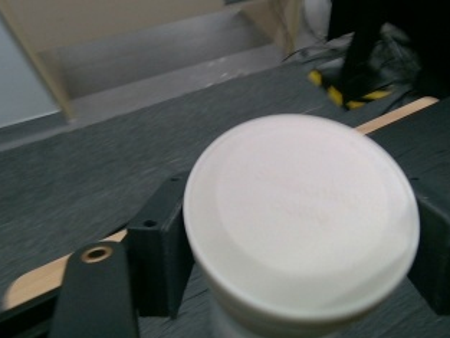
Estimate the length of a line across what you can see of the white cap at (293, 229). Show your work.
True span ≈ 6.2 cm
Opposite edges: (196, 257), (415, 195)
Apparent span = √((415 - 196)² + (257 - 195)²) = 228 px
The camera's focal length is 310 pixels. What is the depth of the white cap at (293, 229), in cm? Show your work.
Distance from the camera = focal length · true span / apparent span = 310 · 6.2 / 228 = 8.4 cm
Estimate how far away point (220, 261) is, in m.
0.073
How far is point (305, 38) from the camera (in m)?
1.972
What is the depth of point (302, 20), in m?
2.038
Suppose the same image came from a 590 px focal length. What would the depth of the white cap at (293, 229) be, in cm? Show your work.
Distance from the camera = focal length · true span / apparent span = 590 · 6.2 / 228 = 16.0 cm
